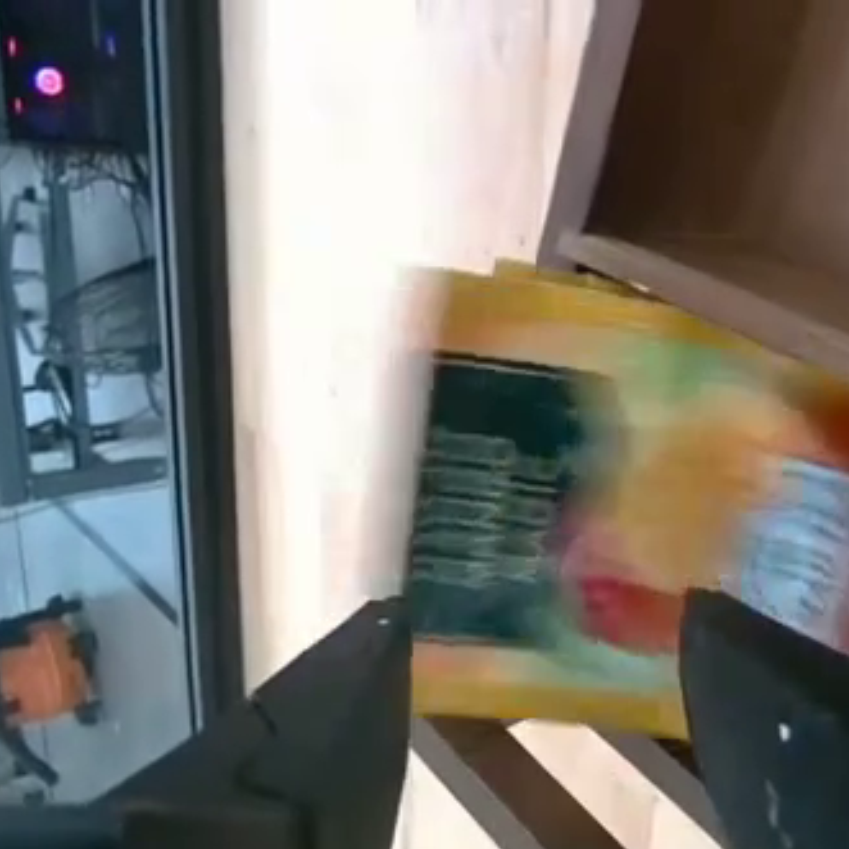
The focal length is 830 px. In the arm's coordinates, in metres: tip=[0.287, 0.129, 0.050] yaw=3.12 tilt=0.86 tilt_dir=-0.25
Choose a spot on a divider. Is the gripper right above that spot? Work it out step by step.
Divider: at (840, 360)
Going straight down, the gripper lands at: (548, 611)
Offset right in the image: about 0.033 m
Offset up in the image: about 0.035 m
Image right, in the arm's axes = (cos(yaw), sin(yaw)) = (cos(3.12), sin(3.12)) = (-1.000, 0.022)
Image up, in the arm's axes = (-sin(yaw), cos(yaw)) = (-0.022, -1.000)
Move = offset right * image right + offset up * image up = 0.033 * (-1.000, 0.022) + 0.035 * (-0.022, -1.000) = (-0.034, -0.034) m
New position = tip + move = (0.287, 0.129) + (-0.034, -0.034) = (0.253, 0.095) m
Distance to move = sqrt((-0.034)^2 + (-0.034)^2) = 0.048 m
Lined up (within 0.02 m)? 0.048 >= 0.02, so no
